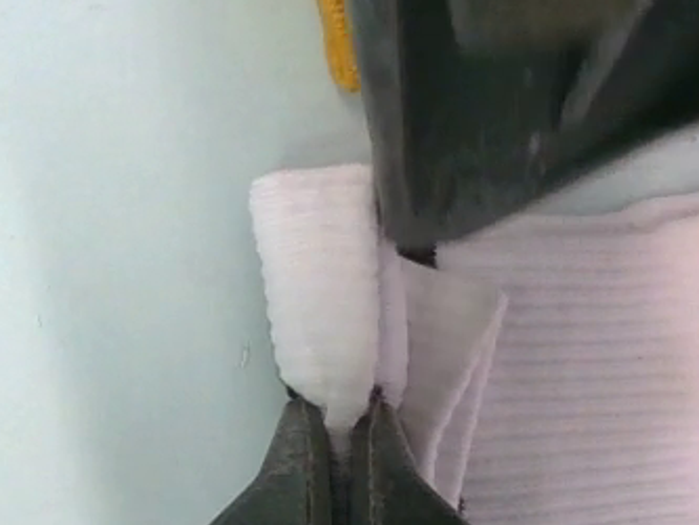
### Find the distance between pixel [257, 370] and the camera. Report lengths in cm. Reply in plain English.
The range from the camera to pixel [257, 370] is 15.2 cm.

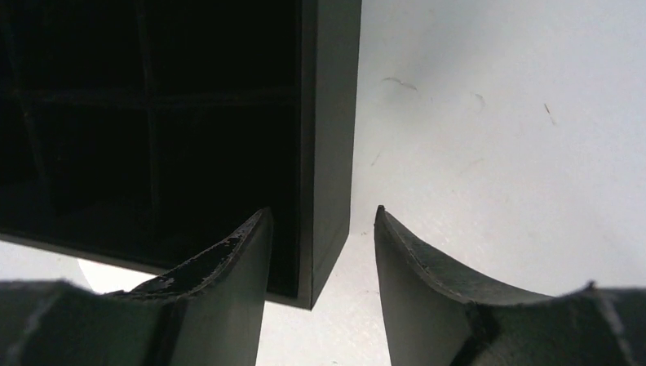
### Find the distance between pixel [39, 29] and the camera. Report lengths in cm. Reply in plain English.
The range from the camera to pixel [39, 29] is 17.8 cm.

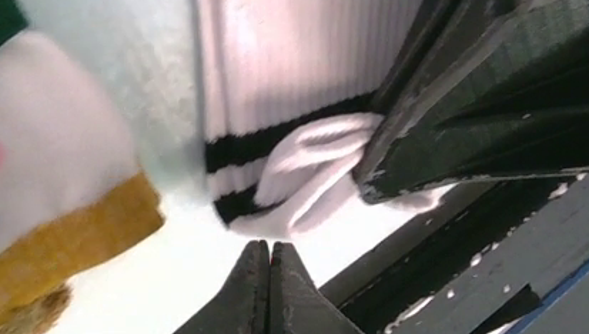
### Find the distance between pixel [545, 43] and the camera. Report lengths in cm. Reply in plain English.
The range from the camera to pixel [545, 43] is 14.4 cm.

